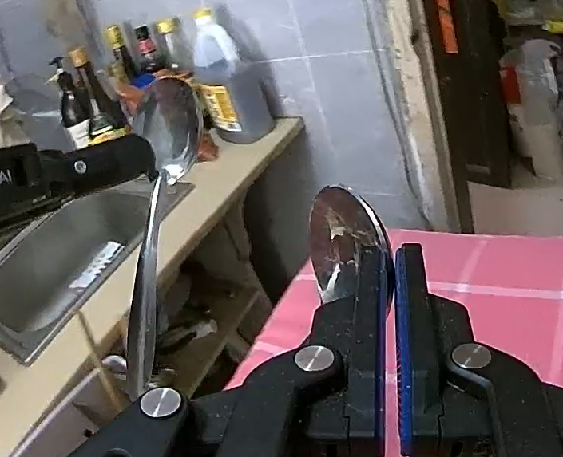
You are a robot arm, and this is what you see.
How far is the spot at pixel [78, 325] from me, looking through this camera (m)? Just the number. 0.620
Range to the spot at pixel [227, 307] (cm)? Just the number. 111.5
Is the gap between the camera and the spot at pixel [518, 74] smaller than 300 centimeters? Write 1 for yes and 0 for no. 1
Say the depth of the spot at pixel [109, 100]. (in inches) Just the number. 35.7
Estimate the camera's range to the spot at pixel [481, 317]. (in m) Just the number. 0.425
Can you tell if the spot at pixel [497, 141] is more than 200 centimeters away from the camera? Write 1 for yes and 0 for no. 0
